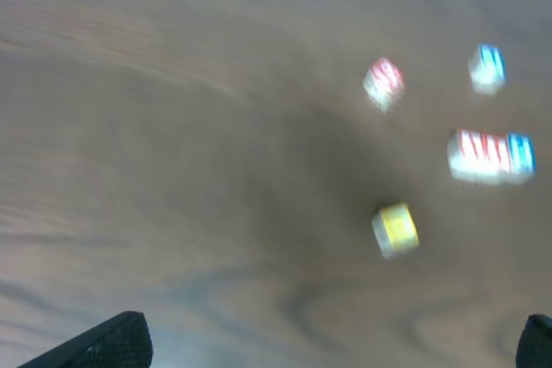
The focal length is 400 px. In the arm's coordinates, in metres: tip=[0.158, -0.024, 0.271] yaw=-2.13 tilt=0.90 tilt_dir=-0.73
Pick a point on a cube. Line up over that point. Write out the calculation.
Cube: at (392, 222)
Going straight down, the gripper lands at: (259, 363)
Offset right in the picture ≈ 0.115 m
Offset up in the picture ≈ 0.127 m
Picture right, in the arm's axes = (cos(yaw), sin(yaw)) = (cos(-2.13), sin(-2.13)) = (-0.531, -0.848)
Picture up, in the arm's axes = (-sin(yaw), cos(yaw)) = (0.848, -0.531)
Move = offset right × picture right + offset up × picture up = 0.115 × (-0.531, -0.848) + 0.127 × (0.848, -0.531) = (0.047, -0.165) m
New position = tip + move = (0.158, -0.024) + (0.047, -0.165) = (0.205, -0.189) m
Length of the move = √(0.047² + (-0.165)²) = 0.172 m
Lined up before the move (within 0.02 m)? 0.172 ≥ 0.02, so no
